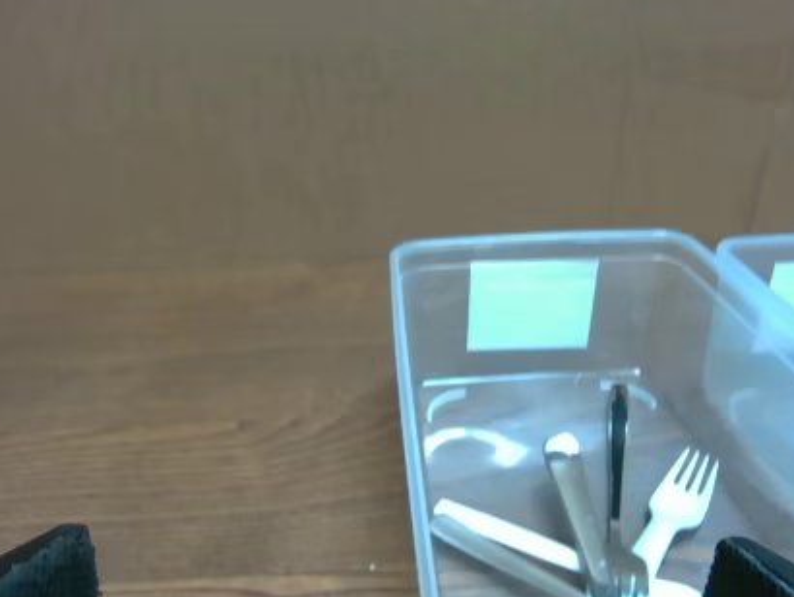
From the fingertips, the distance to the metal cutlery at pixel (616, 565) comes to 8.7 in.
